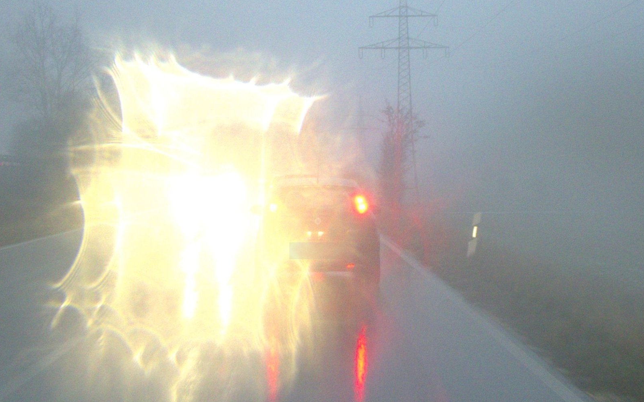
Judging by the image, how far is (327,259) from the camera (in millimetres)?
17305

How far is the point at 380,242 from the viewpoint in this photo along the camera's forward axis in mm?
17350

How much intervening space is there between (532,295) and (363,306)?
213cm

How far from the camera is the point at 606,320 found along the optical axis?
12.4 meters

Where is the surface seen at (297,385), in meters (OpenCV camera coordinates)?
(-0.30, 2.28, 17.22)

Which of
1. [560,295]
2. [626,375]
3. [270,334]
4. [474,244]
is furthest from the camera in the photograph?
[474,244]

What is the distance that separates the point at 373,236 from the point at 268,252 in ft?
4.40

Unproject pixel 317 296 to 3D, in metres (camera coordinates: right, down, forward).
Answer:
(-0.06, 1.19, 17.31)

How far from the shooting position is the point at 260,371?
17.2 m

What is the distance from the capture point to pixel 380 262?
56.9 feet

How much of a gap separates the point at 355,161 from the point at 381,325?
2.07m

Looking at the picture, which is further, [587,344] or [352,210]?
[352,210]

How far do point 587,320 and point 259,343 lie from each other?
539 centimetres

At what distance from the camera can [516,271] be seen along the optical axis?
741 inches

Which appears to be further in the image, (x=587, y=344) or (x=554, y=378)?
(x=587, y=344)

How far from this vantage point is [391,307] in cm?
1724

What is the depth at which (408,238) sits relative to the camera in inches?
681

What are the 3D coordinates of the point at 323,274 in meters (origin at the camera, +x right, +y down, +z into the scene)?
(0.02, 0.92, 17.28)

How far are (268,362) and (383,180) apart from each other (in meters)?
2.67

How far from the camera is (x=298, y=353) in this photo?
56.7ft

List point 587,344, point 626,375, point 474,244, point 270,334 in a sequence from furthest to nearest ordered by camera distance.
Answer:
1. point 474,244
2. point 270,334
3. point 587,344
4. point 626,375

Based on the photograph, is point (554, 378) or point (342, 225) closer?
point (554, 378)

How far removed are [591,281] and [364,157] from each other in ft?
10.6
